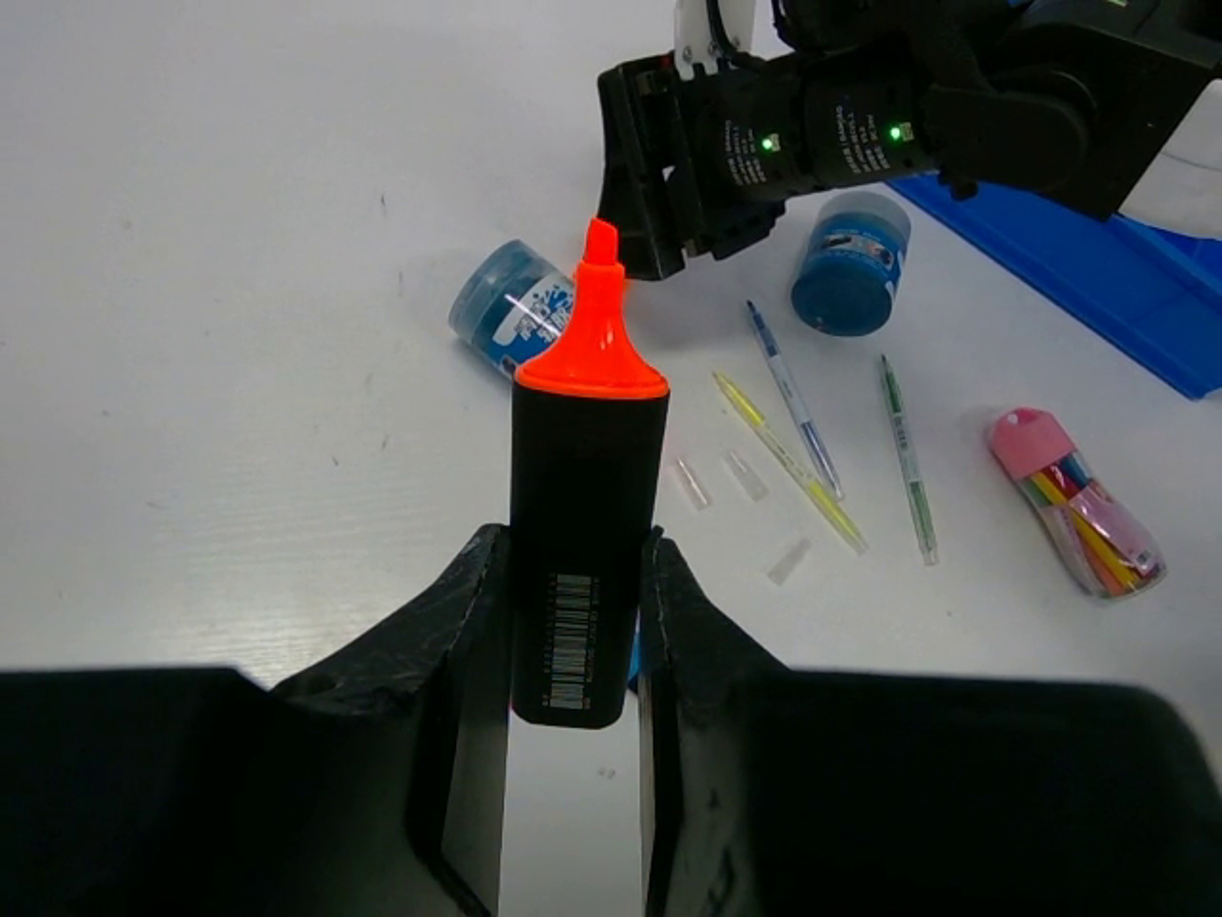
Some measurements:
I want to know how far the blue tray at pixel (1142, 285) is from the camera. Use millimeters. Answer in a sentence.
Looking through the camera, the blue tray at pixel (1142, 285) is about 525 millimeters away.
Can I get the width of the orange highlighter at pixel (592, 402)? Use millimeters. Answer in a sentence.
The breadth of the orange highlighter at pixel (592, 402) is about 26 millimeters.
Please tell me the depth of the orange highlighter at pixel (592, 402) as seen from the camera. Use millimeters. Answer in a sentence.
From where the picture was taken, the orange highlighter at pixel (592, 402) is about 127 millimeters away.
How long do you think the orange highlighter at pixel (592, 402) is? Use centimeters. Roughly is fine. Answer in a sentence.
Along its longest axis, the orange highlighter at pixel (592, 402) measures 10 centimeters.
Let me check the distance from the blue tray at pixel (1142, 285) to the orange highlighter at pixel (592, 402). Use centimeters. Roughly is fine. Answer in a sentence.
Measured in 3D, the distance from the blue tray at pixel (1142, 285) to the orange highlighter at pixel (592, 402) is 56 centimeters.
